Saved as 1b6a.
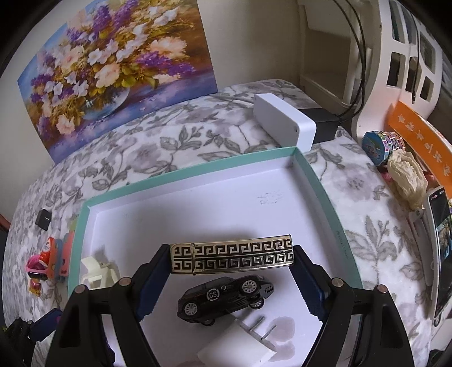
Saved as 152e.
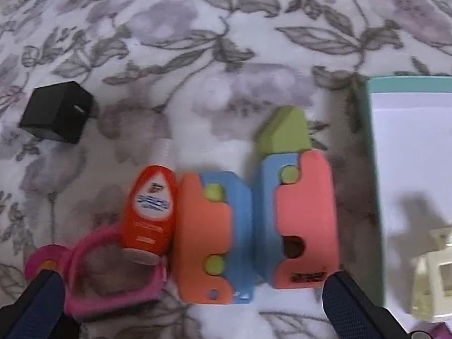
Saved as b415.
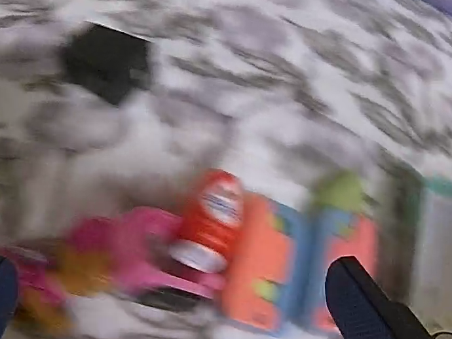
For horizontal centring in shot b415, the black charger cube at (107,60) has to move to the right.
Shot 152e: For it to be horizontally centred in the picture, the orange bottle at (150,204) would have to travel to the right.
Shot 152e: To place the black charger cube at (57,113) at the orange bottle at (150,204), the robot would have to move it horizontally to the right in the image.
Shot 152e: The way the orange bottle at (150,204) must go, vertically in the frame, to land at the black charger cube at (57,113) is up.
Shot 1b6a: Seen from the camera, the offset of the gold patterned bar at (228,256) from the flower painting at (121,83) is 9.8in right, 12.0in down and 7.0in back.
